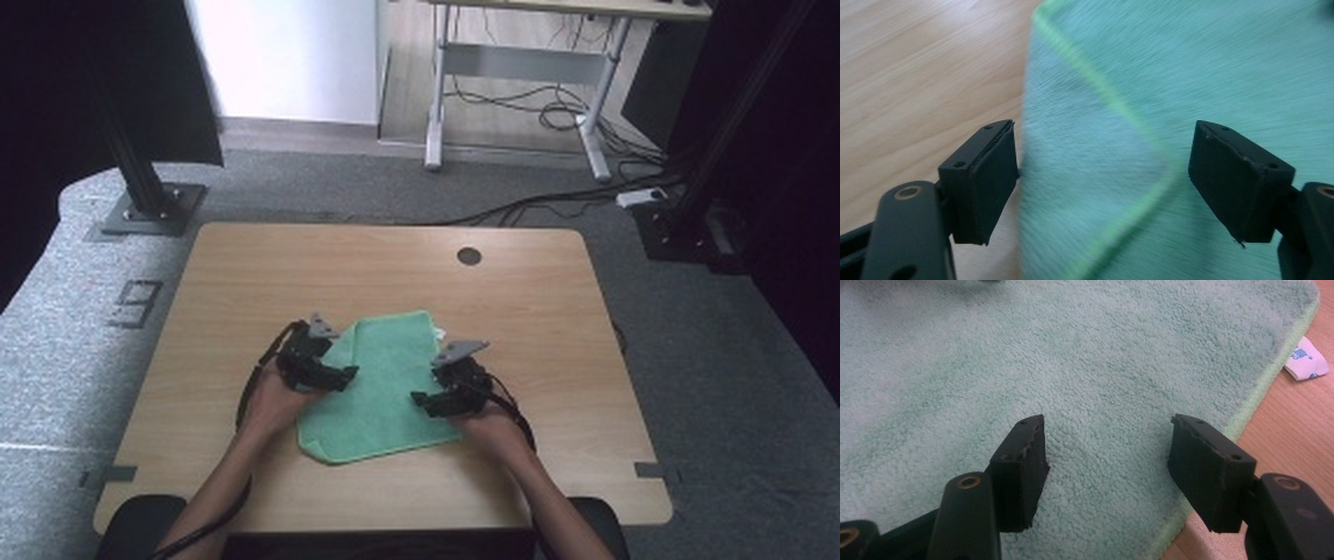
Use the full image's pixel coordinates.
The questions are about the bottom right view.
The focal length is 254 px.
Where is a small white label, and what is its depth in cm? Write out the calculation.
Location: (1305, 360)
Opposite edges: (1293, 351), (1319, 376)
Size in the image = sqrt((1319 - 1293)^2 + (376 - 351)^2) = 36 px
Physical size ≈ 1.8 cm
Depth = focal length * physical size / size in the image = 254 * 1.8 / 36 = 12.7 cm
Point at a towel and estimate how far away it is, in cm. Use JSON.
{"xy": [1073, 350], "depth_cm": 13.0}
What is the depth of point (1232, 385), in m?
0.108
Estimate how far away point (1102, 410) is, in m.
0.108
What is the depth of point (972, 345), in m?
0.137
